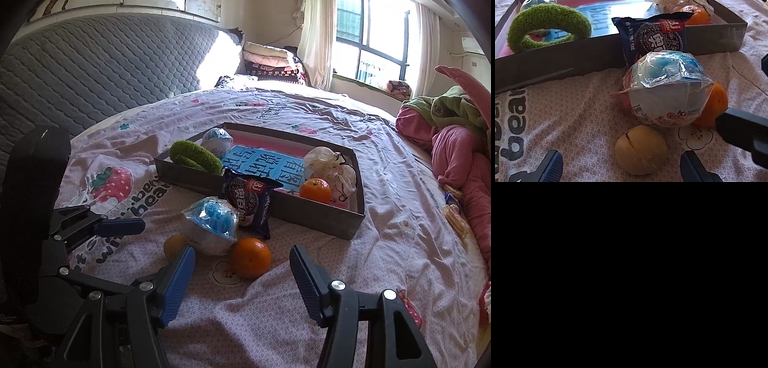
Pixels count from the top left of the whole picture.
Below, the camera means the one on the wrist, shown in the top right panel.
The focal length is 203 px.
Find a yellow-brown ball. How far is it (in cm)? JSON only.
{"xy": [640, 154], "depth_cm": 11.6}
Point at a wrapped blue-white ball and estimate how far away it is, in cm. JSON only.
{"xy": [667, 88], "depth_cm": 10.2}
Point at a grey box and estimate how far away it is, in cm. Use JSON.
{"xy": [725, 36], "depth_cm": 20.1}
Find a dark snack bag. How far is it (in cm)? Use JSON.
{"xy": [653, 39], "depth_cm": 15.3}
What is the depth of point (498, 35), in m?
0.22
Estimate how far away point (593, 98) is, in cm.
16.5
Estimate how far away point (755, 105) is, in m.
0.16
